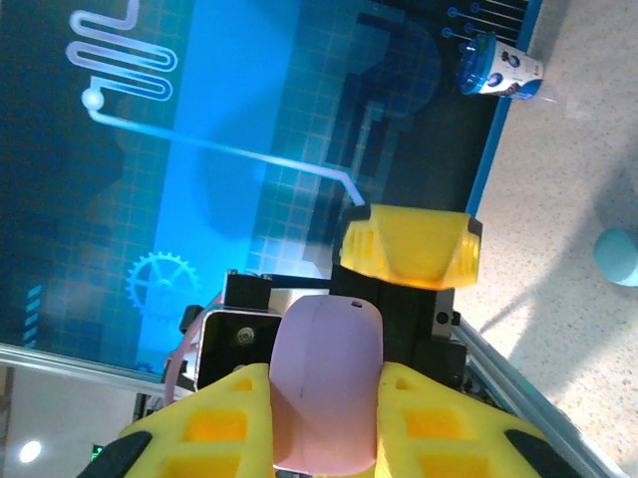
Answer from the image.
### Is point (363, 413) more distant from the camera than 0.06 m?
Yes

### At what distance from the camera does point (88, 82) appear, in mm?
730

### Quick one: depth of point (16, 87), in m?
0.728

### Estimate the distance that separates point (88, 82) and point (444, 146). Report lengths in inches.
27.4

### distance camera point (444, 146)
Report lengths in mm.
776

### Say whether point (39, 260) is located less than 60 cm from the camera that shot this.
No

